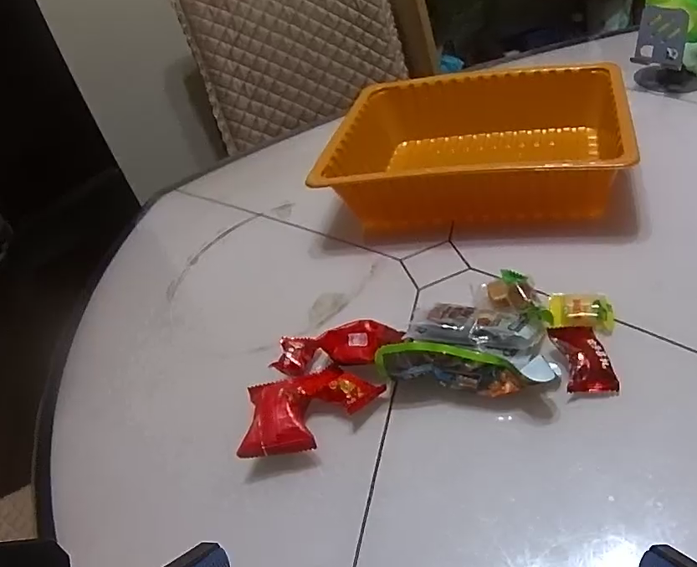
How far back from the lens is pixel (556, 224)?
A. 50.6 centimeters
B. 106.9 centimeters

A.

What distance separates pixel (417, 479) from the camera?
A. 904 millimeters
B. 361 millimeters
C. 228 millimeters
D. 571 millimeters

B.

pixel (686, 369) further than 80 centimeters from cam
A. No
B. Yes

A.

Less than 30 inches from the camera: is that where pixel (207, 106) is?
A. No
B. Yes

A.

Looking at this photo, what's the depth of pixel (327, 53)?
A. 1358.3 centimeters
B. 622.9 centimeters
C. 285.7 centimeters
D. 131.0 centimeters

D.

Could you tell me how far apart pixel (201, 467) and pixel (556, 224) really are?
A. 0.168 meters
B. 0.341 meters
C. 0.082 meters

B.

